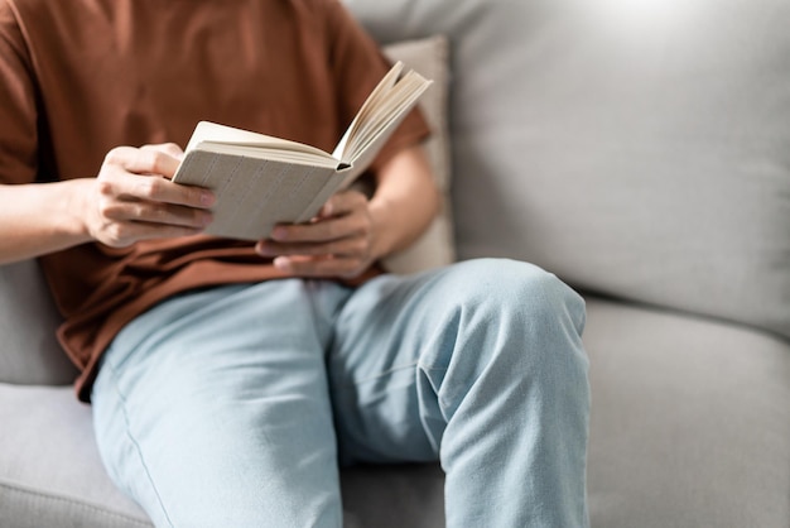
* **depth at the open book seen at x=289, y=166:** 109cm.
